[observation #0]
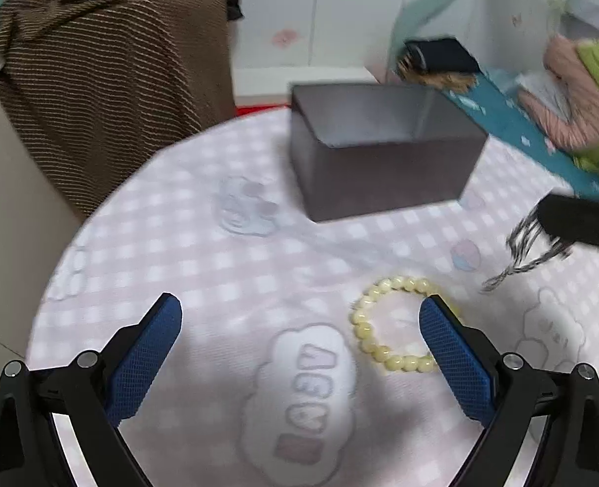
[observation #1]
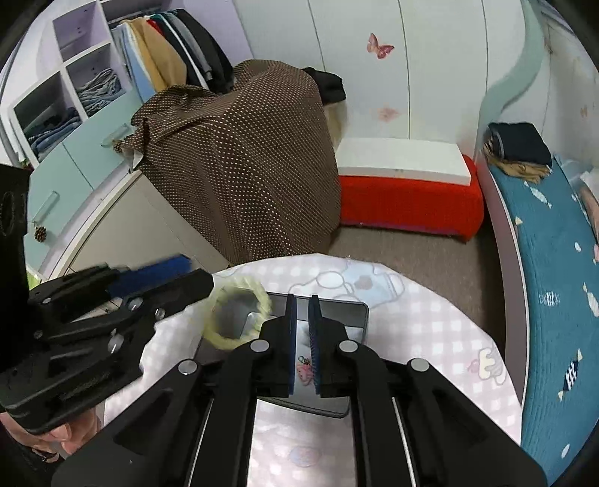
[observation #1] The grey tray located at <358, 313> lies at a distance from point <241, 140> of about 471 millimeters.
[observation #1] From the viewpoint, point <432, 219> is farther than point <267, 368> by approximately 863 millimeters.
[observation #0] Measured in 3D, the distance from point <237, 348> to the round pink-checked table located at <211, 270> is 56 millimeters.
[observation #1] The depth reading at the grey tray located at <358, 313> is 176 millimeters.
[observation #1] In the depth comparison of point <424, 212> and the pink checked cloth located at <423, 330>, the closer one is the pink checked cloth located at <423, 330>.
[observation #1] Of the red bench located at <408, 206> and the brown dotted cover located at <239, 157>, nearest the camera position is the brown dotted cover.
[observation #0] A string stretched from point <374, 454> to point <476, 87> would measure 1503 millimeters.
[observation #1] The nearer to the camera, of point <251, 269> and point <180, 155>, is point <251, 269>.
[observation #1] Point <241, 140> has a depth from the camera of 493 millimeters.
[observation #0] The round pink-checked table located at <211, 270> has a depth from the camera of 192 millimeters.
